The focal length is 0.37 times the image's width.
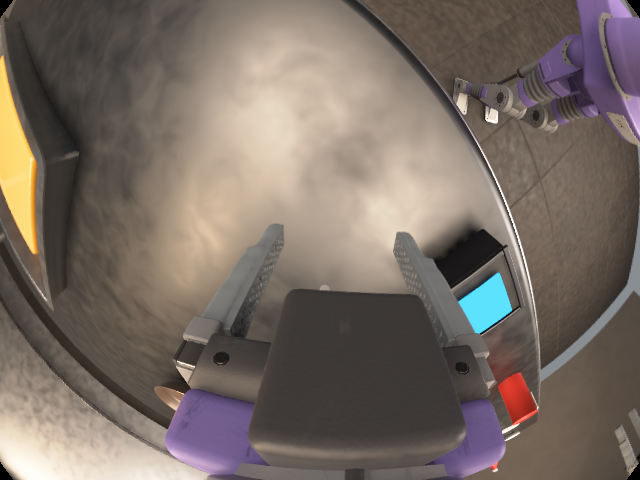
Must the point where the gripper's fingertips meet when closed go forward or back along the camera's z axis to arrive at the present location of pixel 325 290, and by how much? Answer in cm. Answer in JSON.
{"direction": "back", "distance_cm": 11.7}

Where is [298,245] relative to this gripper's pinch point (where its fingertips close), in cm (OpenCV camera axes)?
(-3.8, 0.8, 9.4)

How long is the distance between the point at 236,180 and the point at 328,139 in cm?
10.4

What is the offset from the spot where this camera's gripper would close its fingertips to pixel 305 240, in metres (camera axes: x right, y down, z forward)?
(-0.030, 0.002, 0.091)

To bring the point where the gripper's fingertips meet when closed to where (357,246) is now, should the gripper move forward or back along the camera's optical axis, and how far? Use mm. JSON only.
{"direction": "forward", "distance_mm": 90}

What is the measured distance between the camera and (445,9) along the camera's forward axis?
2.056ft

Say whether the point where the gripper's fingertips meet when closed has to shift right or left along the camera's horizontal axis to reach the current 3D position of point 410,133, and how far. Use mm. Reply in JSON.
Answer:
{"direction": "right", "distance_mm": 73}

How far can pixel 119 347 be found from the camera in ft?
1.522

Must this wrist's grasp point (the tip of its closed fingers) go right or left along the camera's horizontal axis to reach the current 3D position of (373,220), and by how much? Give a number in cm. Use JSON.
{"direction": "right", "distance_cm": 4.2}

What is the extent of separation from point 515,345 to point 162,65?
74.6 cm

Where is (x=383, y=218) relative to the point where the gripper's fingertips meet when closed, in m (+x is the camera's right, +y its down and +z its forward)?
(0.053, -0.021, 0.073)

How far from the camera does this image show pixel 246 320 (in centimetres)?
9.3

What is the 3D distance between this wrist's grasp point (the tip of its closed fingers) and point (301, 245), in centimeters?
10.0

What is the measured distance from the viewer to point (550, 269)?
122.6 cm

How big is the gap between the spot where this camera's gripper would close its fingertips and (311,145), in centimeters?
10.2

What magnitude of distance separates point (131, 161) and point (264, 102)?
196mm

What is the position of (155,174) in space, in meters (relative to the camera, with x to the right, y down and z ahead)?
(-0.202, -0.081, 0.232)

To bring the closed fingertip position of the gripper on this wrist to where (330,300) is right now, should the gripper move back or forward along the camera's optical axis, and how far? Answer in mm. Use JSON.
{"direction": "back", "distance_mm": 121}

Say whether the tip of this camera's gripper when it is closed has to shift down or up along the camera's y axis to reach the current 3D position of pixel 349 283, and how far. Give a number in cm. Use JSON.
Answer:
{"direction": "down", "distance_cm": 5.4}

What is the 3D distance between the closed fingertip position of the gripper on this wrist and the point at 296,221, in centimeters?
9.2
